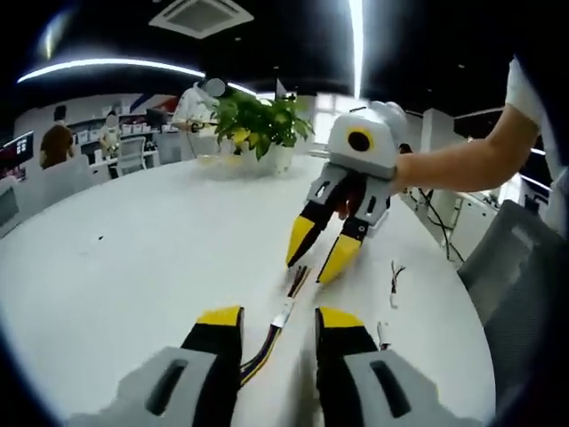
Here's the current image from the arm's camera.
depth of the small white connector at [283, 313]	0.146 m
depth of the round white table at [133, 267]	0.174 m
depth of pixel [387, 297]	0.176 m
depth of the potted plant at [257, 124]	0.551 m
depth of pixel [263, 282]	0.191 m
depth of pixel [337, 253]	0.156 m
